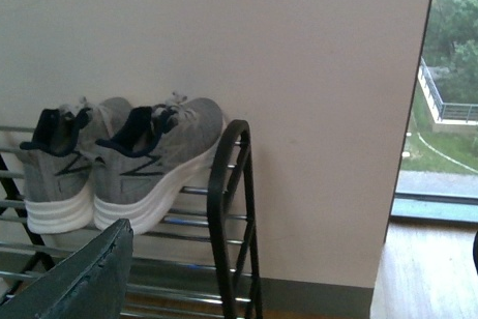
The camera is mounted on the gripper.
### How far past the fingertips, in the pointing direction, is the shoes @ (x=151, y=162) in millimeters? Just the number.
324

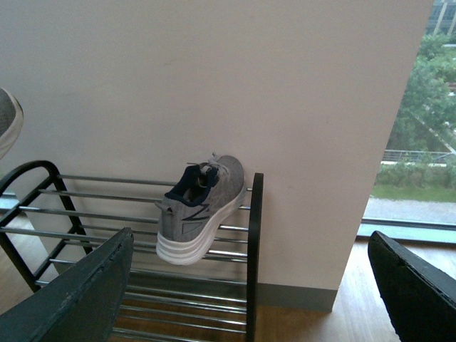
### How far past the fingertips, in the pointing direction, is the shoe rack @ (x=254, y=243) in millimeters? Just the number.
252

